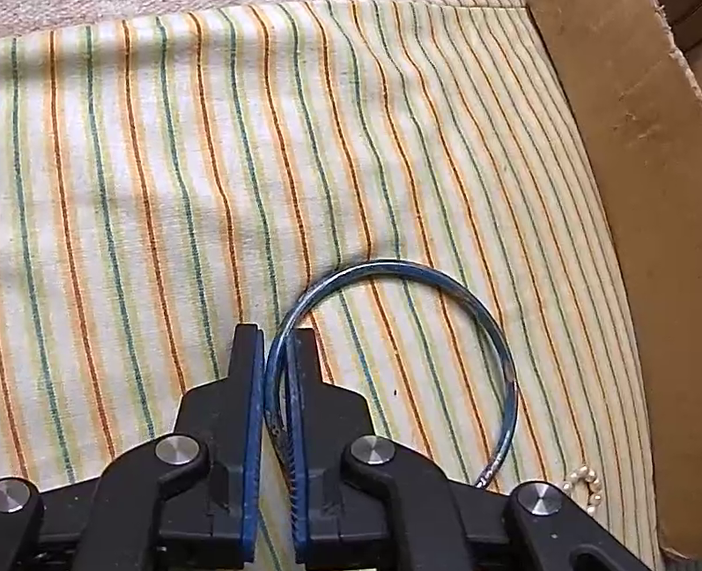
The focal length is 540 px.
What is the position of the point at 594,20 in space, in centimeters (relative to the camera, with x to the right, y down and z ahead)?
(10.1, -9.9, 18.2)

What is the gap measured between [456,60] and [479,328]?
9.6 cm

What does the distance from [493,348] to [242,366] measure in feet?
0.265

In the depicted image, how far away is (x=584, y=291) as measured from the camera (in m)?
0.180

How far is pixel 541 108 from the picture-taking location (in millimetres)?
198

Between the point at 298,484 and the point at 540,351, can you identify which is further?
the point at 540,351

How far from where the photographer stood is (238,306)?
12.0 cm

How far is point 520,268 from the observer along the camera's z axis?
0.547ft

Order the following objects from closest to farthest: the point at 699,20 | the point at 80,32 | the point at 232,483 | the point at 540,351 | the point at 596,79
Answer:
the point at 232,483, the point at 80,32, the point at 540,351, the point at 596,79, the point at 699,20

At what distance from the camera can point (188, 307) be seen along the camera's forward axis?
4.49 inches

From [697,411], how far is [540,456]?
67 mm

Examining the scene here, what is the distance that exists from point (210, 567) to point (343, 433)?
33 mm

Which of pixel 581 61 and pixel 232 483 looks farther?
pixel 581 61

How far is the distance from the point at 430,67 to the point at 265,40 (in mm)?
62

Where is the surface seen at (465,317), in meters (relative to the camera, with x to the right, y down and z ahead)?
(0.033, 0.010, 0.152)

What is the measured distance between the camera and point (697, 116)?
0.481 feet

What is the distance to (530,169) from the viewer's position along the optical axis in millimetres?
183

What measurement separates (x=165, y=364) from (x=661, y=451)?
0.594 feet

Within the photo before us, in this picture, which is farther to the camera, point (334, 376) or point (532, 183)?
point (532, 183)

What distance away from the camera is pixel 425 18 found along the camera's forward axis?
17.8cm

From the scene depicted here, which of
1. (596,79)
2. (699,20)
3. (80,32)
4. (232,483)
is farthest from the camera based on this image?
(699,20)

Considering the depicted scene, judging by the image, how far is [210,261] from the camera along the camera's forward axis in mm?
119

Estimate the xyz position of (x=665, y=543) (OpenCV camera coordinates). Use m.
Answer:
(0.129, 0.107, 0.174)
